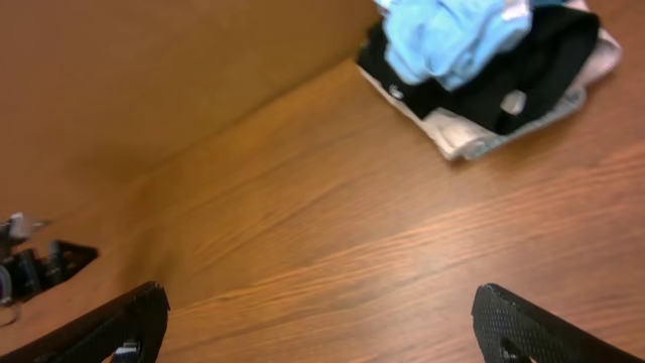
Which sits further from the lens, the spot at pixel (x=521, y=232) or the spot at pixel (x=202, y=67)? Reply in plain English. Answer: The spot at pixel (x=202, y=67), by depth.
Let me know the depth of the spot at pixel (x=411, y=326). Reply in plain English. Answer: Estimated at 47.9 cm.
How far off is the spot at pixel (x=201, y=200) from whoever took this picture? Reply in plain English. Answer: 74.0 cm or so.
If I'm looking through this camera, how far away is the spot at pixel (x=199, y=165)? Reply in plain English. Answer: Maybe 77.8 cm.
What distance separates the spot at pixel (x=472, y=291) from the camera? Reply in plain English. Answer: Estimated at 45.9 cm.
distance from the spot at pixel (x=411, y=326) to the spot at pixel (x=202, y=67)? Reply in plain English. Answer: Estimated: 56.3 cm.
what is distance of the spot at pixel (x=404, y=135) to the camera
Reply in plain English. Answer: Its depth is about 57.7 cm.
